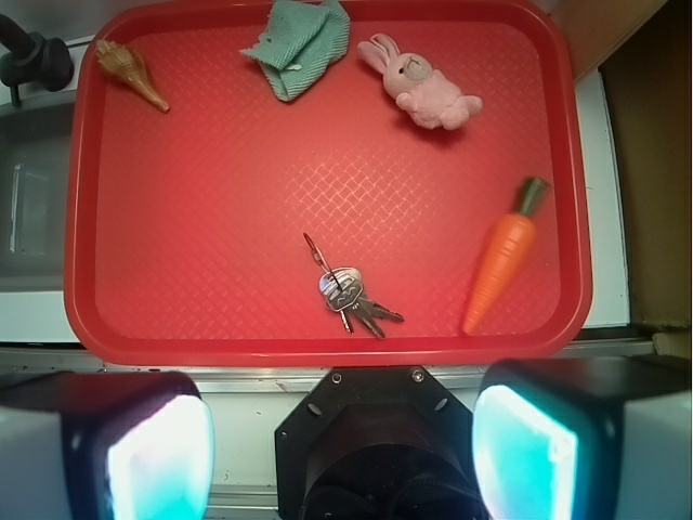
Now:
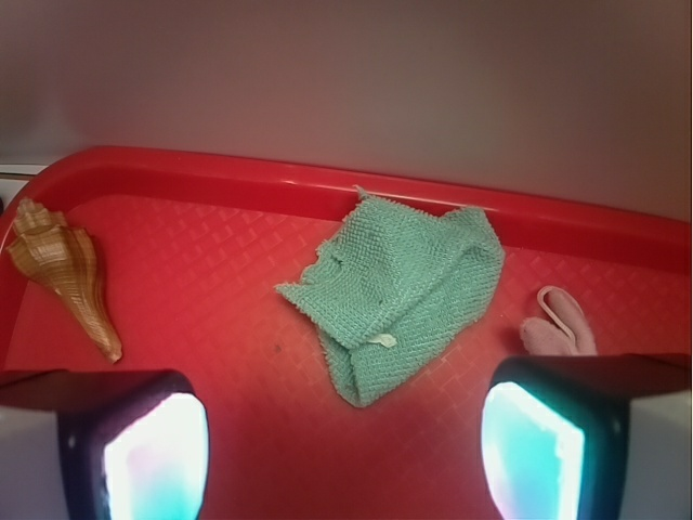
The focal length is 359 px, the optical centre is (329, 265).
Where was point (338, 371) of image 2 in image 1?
[277, 87]
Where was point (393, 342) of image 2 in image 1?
[300, 67]
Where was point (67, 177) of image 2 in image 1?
[118, 28]
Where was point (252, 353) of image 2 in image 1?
[234, 91]
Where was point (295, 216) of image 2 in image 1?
[244, 25]
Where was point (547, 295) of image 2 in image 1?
[375, 37]
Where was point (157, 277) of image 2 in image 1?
[178, 68]
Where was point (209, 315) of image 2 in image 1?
[209, 79]
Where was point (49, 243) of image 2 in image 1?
[122, 53]
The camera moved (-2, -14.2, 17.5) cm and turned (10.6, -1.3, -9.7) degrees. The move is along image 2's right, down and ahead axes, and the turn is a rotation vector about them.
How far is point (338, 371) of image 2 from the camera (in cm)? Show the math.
In image 1: (277, 87)
Lens distortion: small
With the camera's turn undone = (277, 87) rotated by (-10.6, 1.3, 9.7) degrees = (312, 159)
Parallax in y = 159 - 371 = -212 px
Pixels from centre = 159 - 265 = -106 px
Depth = (focal length * move down - pixels from centre * move ahead) / parallax = (359 * (-14.2) - (-106) * 17.5) / (-212) = (-5097.8 - (-1855)) / (-212) = -3242.8 / (-212) = 15.3 cm
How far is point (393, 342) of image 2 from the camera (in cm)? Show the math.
In image 1: (300, 67)
Lens distortion: small
With the camera's turn undone = (300, 67) rotated by (-10.6, 1.3, 9.7) degrees = (336, 145)
Parallax in y = 145 - 342 = -197 px
Pixels from centre = 145 - 265 = -120 px
Depth = (focal length * move down - pixels from centre * move ahead) / parallax = (359 * (-14.2) - (-120) * 17.5) / (-197) = (-5097.8 - (-2100)) / (-197) = -2997.8 / (-197) = 15.2 cm
